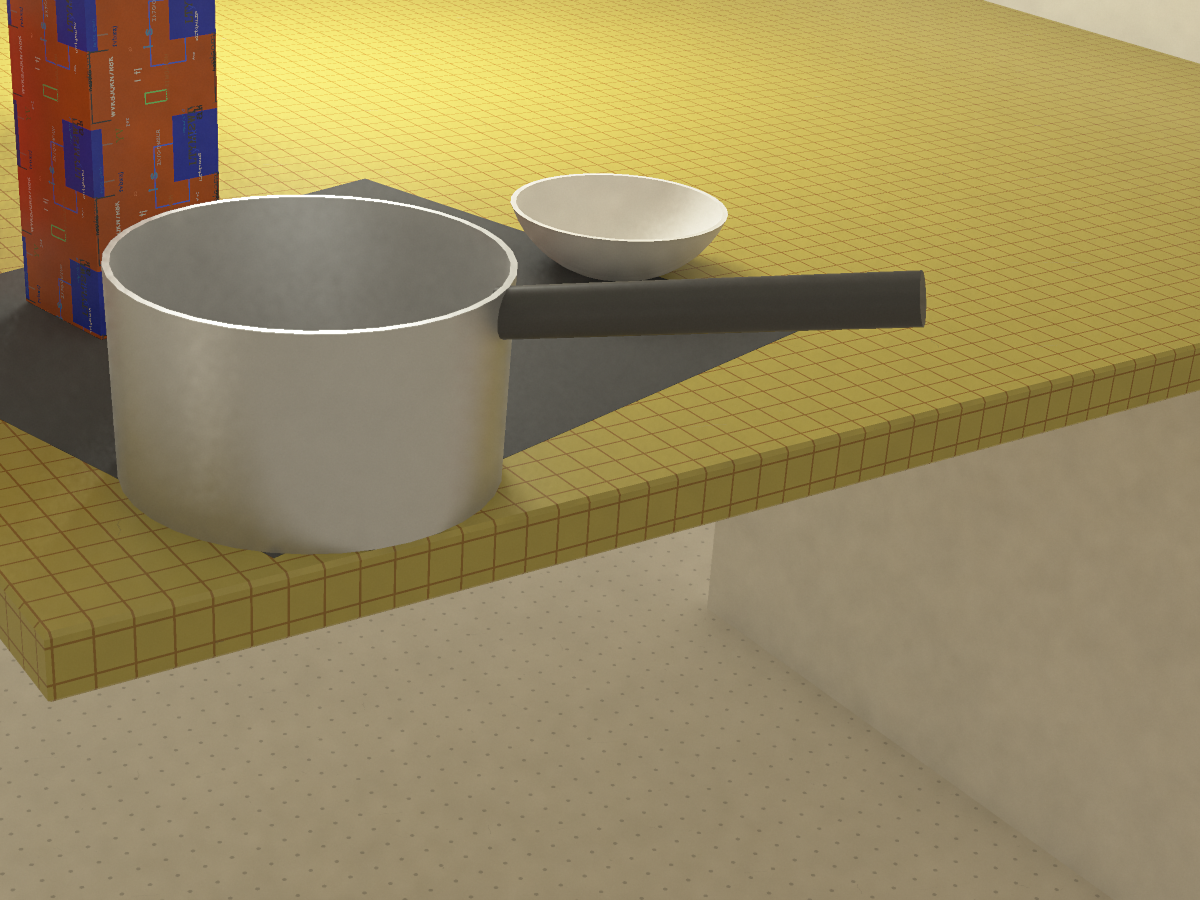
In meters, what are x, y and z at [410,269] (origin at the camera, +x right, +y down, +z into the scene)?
(-0.086, -0.082, 0.887)

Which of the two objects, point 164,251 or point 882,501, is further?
point 882,501

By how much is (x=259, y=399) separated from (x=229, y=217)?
15.7 centimetres

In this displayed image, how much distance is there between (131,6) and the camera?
2.980 feet

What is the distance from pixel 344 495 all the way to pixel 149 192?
264 mm

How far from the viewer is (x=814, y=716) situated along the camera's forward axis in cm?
222.4

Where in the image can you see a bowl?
[618,218]

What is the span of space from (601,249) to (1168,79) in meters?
0.759

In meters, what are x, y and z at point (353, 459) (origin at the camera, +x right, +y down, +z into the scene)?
(-0.096, 0.004, 0.759)

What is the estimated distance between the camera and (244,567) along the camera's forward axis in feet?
2.496

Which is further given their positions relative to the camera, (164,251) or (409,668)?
(409,668)

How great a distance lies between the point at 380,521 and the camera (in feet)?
2.545

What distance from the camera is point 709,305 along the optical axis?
0.761m

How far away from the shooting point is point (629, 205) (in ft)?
3.754

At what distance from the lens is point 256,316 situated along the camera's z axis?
89.5 cm

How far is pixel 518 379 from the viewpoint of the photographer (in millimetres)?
948

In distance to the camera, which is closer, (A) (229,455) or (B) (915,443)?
(A) (229,455)

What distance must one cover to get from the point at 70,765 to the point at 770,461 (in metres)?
1.358
